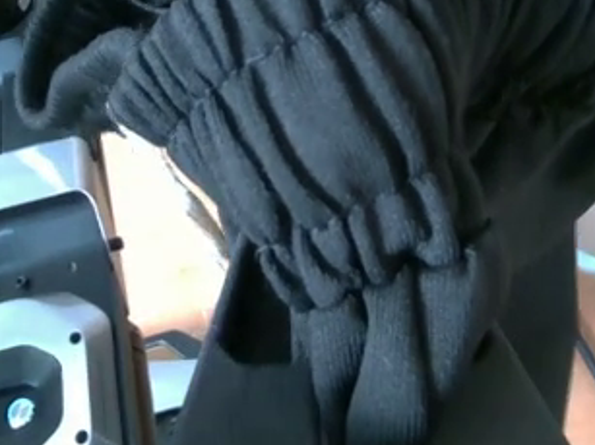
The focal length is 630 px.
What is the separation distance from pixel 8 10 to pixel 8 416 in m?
0.323

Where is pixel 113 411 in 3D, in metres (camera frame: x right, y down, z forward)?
(-0.113, 0.115, 0.383)

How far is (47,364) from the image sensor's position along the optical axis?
392 mm

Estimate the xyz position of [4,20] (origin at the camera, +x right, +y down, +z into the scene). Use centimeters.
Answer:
(-24.3, -16.8, 50.2)

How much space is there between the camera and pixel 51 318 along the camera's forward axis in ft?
1.320

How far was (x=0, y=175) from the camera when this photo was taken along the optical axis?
0.443m

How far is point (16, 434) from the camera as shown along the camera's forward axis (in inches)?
14.96

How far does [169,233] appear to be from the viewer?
1441 millimetres

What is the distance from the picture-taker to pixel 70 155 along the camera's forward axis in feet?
1.480

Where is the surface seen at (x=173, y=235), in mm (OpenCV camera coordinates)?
(-288, 28, 1436)

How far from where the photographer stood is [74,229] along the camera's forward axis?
1.456 feet

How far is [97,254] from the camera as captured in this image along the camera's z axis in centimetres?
44.2

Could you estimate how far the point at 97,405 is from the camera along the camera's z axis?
375 mm
